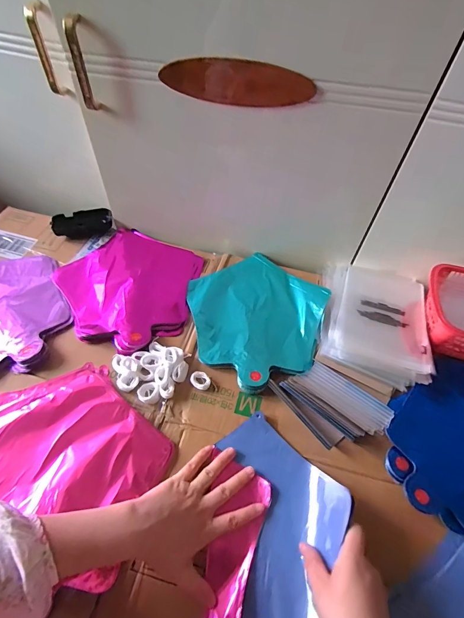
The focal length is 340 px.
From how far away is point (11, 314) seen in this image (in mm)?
523

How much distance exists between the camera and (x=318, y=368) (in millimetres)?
494

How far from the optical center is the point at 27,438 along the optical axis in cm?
41.5

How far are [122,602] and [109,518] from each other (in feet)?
0.371

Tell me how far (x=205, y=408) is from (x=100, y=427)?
14.0 cm

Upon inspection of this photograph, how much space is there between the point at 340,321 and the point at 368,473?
0.212 m

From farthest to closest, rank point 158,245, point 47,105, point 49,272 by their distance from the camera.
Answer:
point 47,105 > point 158,245 > point 49,272

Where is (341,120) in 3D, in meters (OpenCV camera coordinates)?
(0.198, -0.342, 0.641)

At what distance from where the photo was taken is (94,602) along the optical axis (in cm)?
33.4

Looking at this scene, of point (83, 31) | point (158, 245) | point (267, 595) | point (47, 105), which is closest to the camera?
point (267, 595)

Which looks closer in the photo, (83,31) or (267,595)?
(267,595)

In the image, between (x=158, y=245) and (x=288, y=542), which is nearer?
(x=288, y=542)

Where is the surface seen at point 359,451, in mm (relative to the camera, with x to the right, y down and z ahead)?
(167, 189, 440)

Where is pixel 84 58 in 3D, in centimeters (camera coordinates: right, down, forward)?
(-19.3, -32.4, 44.5)

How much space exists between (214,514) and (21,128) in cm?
112.3

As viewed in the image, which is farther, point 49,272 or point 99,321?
point 49,272

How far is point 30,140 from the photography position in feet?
3.272

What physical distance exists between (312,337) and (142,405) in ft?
0.901

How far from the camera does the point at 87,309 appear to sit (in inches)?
21.07

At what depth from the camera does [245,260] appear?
0.643 m

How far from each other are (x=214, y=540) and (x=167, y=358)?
23.4 cm

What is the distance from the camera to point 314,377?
1.584ft

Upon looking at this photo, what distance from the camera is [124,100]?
0.495m
